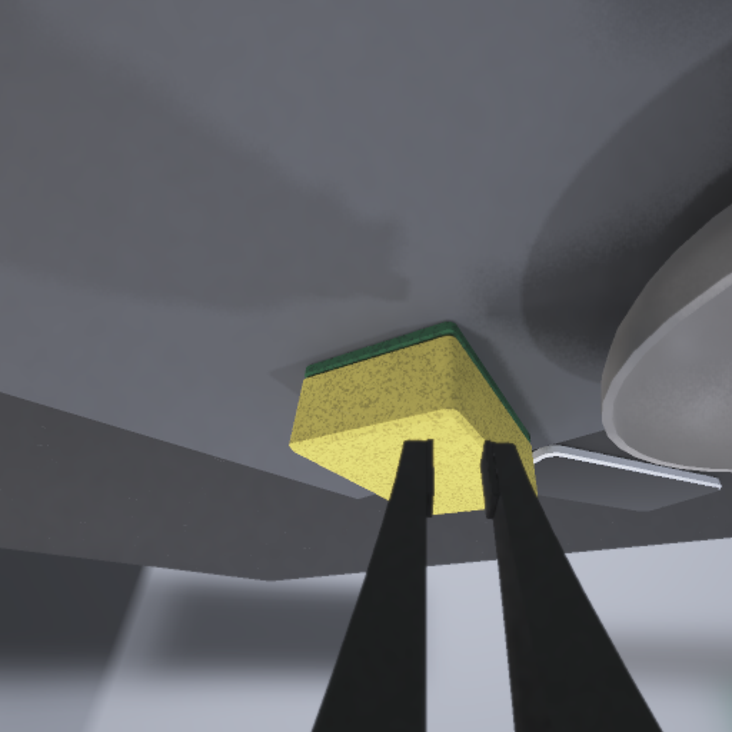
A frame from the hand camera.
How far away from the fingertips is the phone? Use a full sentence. The phone is located 0.224 meters from the end effector's fingertips.
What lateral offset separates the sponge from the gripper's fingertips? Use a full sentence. Seen from the wrist camera, the sponge is offset from the fingertips by 0.015 meters to the left.
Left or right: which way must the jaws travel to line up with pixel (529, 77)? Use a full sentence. Pixel (529, 77) is positioned to the gripper's right.
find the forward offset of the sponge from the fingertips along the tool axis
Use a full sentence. Counting only the direction the gripper points, the sponge is ahead of the jaw tips by 0.038 meters.
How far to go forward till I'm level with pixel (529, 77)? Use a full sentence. In the gripper's forward direction, the gap from the tips to pixel (529, 77) measures 0.043 meters.
